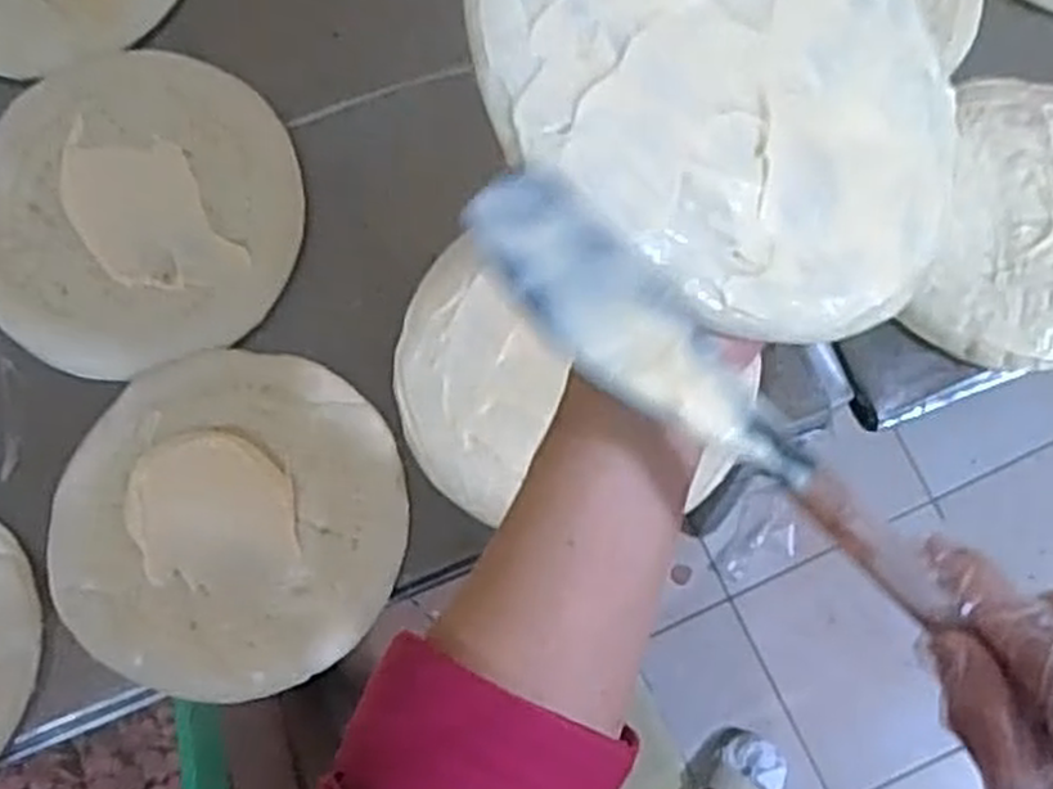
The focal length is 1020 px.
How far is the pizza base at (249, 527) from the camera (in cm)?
57.9
